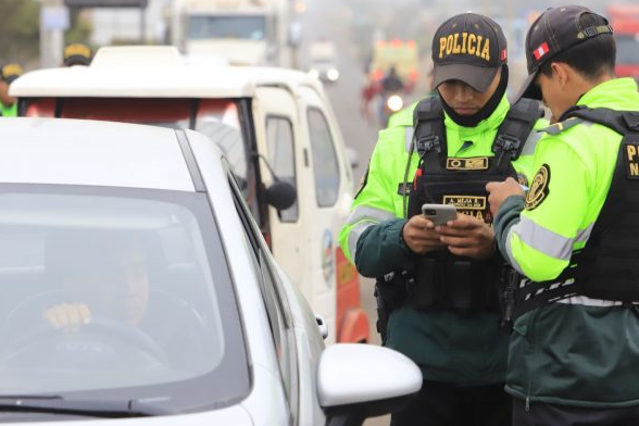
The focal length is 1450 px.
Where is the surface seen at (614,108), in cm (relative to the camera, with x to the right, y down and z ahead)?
(75, -27, 368)

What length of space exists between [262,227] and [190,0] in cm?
2297

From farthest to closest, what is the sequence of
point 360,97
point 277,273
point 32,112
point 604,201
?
1. point 360,97
2. point 32,112
3. point 277,273
4. point 604,201

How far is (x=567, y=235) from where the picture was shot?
351cm

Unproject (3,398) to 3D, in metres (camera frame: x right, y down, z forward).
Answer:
(-0.65, 0.38, 3.01)

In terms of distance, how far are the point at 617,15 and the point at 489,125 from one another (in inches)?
1511

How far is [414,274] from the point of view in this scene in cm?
415

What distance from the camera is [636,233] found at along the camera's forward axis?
11.8ft

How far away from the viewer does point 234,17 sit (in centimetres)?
2877

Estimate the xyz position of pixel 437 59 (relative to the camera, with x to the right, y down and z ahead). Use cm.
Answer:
(34, -44, 417)

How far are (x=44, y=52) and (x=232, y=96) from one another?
631 inches

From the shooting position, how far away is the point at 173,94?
639 centimetres

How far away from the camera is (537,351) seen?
364cm

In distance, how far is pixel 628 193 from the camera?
356 cm

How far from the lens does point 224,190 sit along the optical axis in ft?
12.1

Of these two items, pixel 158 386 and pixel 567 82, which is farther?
pixel 567 82

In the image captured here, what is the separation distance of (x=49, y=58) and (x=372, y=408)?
62.2ft

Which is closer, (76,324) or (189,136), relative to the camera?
(76,324)

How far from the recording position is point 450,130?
13.8 feet

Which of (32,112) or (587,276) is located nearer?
(587,276)

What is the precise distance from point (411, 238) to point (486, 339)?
385 millimetres

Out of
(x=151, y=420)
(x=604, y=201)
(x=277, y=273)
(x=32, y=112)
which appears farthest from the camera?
(x=32, y=112)

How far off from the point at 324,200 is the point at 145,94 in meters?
1.53
